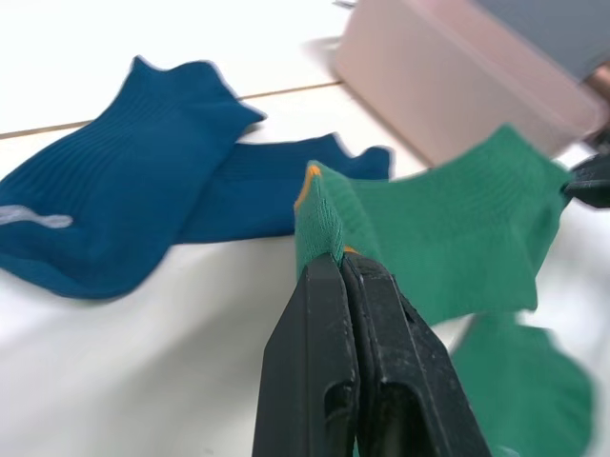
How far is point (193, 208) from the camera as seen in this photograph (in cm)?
20.0

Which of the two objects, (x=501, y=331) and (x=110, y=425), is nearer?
(x=110, y=425)

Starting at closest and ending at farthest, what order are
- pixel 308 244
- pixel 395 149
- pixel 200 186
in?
pixel 308 244
pixel 200 186
pixel 395 149

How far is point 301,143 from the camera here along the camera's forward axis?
0.275 meters

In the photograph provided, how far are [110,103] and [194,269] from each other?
121 millimetres

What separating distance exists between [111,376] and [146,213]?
7.4 centimetres

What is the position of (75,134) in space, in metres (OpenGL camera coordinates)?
(-0.117, 0.048, -0.191)

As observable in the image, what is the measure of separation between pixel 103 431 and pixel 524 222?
0.194 metres

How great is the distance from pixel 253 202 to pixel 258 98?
113mm

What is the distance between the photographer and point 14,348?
13.7 cm

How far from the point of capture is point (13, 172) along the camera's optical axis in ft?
0.538

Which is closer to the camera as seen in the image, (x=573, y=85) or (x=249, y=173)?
(x=249, y=173)

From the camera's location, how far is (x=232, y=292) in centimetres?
18.9

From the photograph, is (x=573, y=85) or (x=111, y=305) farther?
(x=573, y=85)

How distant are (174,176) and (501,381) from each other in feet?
0.719

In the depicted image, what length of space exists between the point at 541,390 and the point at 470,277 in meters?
0.130

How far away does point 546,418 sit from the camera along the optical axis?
0.220m

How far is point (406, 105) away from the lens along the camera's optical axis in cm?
33.2

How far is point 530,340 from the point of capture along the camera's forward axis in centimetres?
24.8

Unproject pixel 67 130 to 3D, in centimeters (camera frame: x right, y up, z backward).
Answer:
(-12.8, 5.2, -20.0)

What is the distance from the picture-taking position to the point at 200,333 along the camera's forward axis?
0.557 ft

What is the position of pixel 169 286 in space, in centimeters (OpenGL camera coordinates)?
(-6.4, -2.8, -17.7)

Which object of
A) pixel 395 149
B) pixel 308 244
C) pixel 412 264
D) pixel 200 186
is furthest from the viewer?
pixel 395 149
